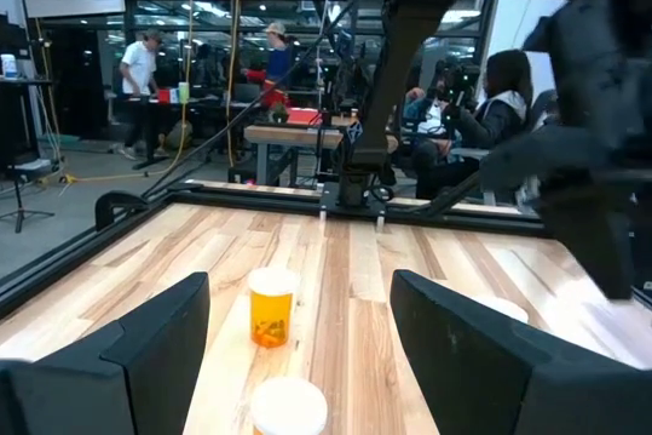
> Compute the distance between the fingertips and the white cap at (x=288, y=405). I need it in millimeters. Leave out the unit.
150
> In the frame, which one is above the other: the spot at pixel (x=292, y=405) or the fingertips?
the fingertips
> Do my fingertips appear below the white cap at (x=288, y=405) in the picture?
no
